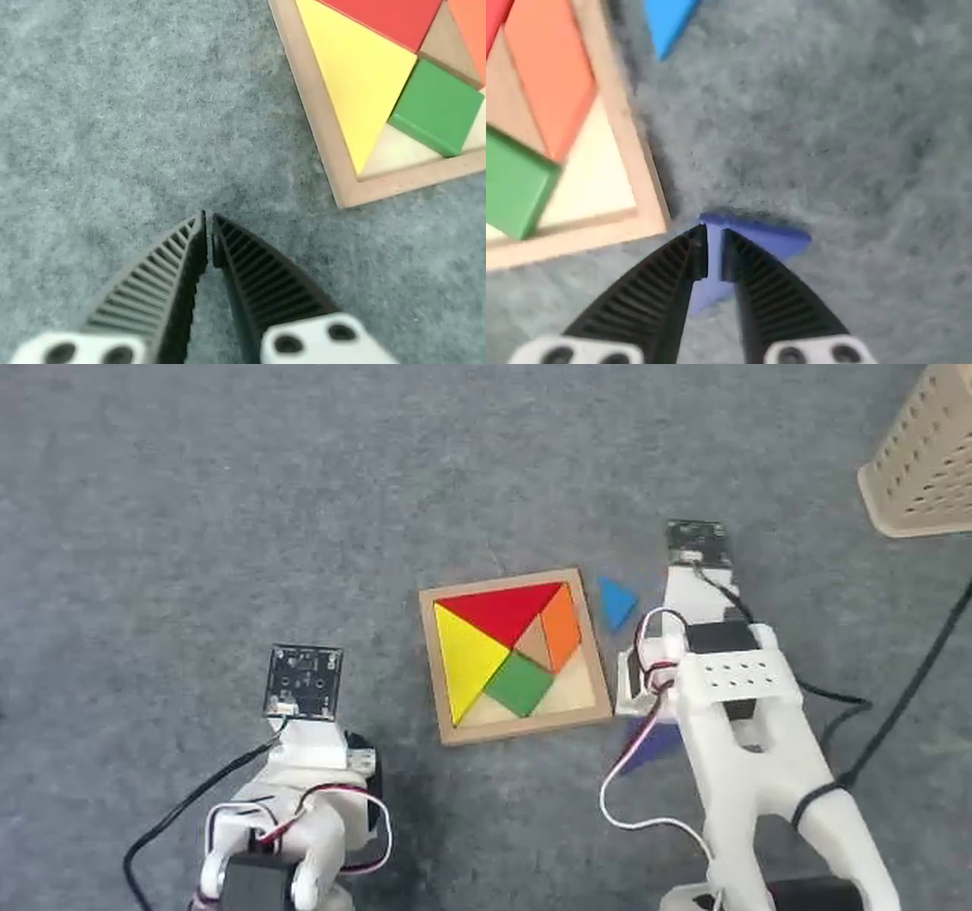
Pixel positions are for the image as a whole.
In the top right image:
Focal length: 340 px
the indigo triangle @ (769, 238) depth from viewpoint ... 138 millimetres
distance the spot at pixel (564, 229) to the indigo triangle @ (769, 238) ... 86 millimetres
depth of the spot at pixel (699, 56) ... 129 millimetres
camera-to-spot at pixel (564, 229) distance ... 144 millimetres
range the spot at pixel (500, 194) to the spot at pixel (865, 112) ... 145 millimetres
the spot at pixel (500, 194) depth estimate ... 135 millimetres
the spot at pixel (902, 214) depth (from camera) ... 140 millimetres
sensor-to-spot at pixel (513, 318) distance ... 163 millimetres
